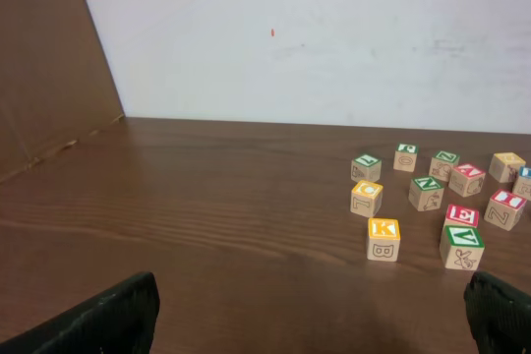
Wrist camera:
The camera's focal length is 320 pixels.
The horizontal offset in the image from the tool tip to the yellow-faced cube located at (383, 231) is 7.3 cm to the right.
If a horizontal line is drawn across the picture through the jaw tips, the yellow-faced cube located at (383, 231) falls above it.
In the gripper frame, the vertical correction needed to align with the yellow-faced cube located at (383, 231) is 11.3 cm down.
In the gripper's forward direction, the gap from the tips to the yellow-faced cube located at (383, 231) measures 18.7 cm.
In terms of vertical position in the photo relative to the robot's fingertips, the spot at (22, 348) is further down.
